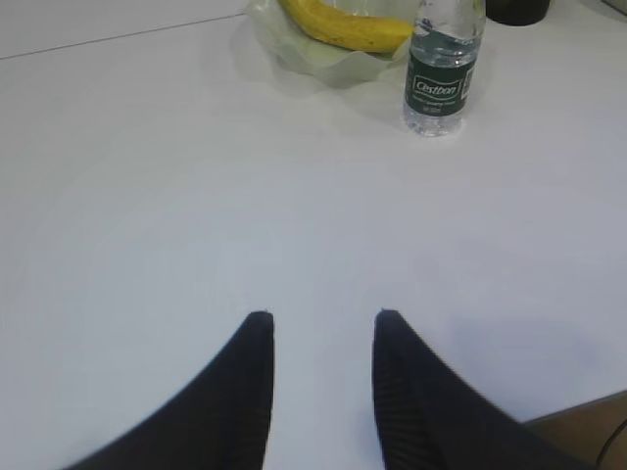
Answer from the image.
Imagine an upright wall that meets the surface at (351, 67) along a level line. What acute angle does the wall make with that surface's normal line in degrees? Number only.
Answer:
69
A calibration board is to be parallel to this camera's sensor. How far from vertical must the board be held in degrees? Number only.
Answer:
53
